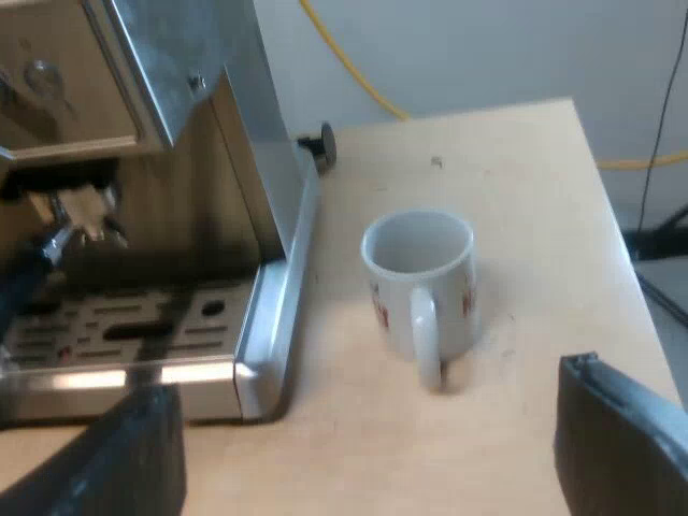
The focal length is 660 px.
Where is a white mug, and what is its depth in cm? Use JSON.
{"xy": [419, 282], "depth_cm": 44.6}
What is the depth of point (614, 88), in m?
1.290
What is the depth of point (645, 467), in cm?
8.3
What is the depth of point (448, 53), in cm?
124.8
